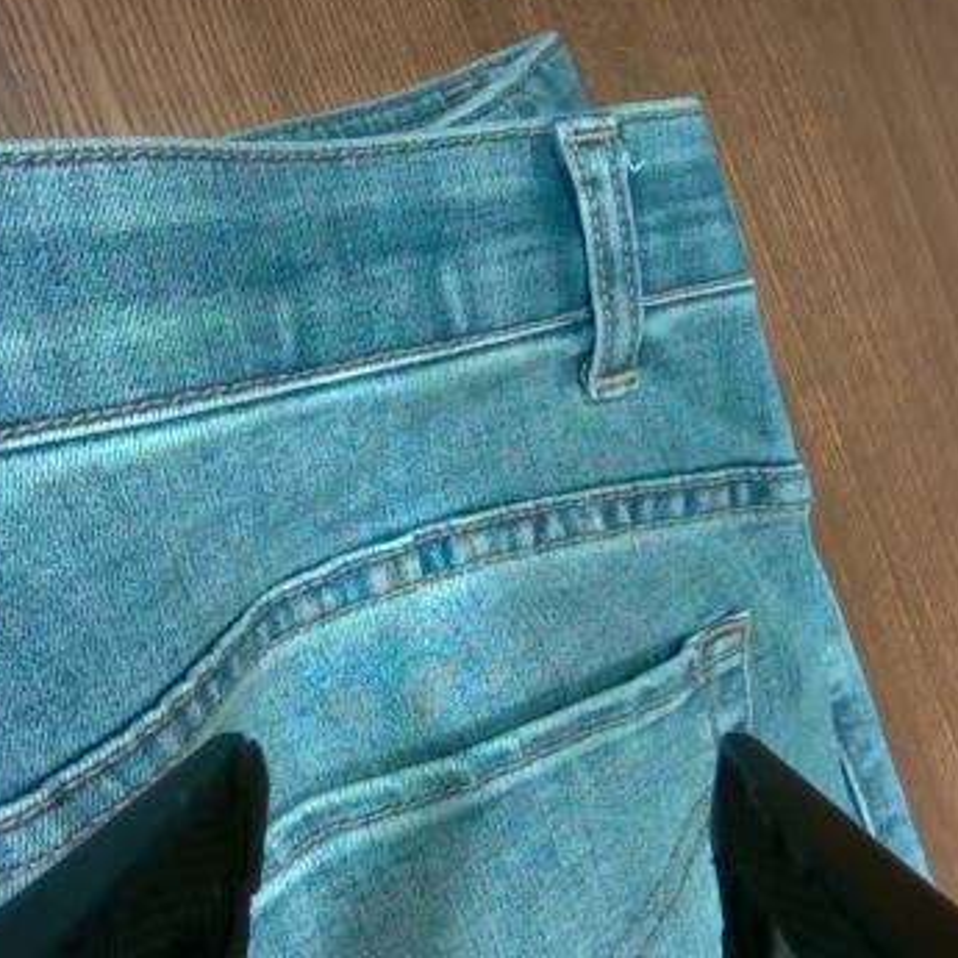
- Horizontal position check: is the stitched back pocket right or left of the jeans at (254, 431) in the image?
- Right.
- Compared with the jeans at (254, 431), is the stitched back pocket down or up in the picture?
- Down.
